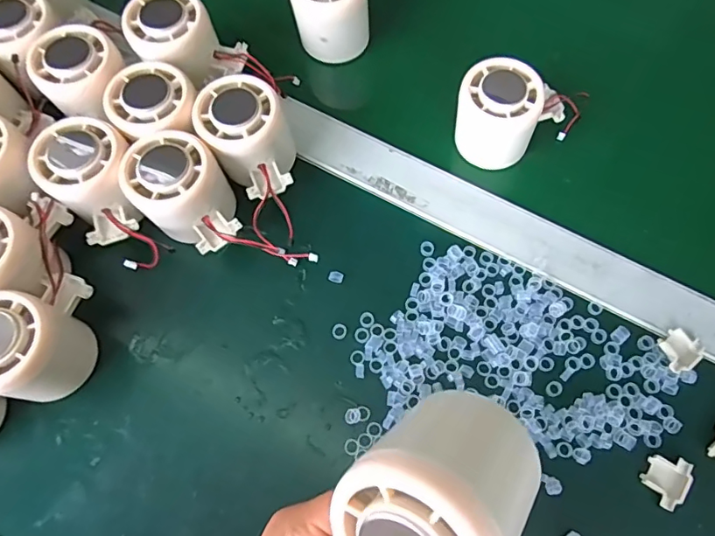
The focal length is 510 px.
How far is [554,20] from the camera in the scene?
638 millimetres

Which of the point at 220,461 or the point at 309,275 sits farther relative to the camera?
the point at 309,275

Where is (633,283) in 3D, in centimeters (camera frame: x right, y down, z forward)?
(18.7, 1.1, 32.8)

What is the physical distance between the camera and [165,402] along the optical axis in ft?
1.073

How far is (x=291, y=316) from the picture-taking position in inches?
13.46

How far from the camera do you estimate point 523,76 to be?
1.115 ft

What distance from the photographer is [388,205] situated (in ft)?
1.199

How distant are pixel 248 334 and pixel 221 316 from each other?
0.023 meters

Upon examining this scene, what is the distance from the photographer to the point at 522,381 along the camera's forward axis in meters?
0.309

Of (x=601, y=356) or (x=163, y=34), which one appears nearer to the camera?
(x=601, y=356)

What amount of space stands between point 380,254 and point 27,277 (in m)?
0.212

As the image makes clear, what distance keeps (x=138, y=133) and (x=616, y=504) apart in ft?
1.208

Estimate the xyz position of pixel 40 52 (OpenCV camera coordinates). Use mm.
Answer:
(-203, -139, 365)

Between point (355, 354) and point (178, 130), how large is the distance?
0.585 feet

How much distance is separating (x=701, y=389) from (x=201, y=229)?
0.334 metres

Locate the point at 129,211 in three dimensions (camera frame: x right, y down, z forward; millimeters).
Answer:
(-146, -36, 352)

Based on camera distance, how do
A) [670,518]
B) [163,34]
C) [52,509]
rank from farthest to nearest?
[163,34], [52,509], [670,518]

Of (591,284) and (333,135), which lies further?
(333,135)

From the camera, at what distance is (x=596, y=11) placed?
61.2 centimetres

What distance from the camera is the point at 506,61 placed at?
34.5cm

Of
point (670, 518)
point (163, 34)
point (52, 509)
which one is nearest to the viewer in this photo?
point (670, 518)

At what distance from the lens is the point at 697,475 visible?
27.6cm

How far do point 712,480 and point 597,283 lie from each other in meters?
0.138
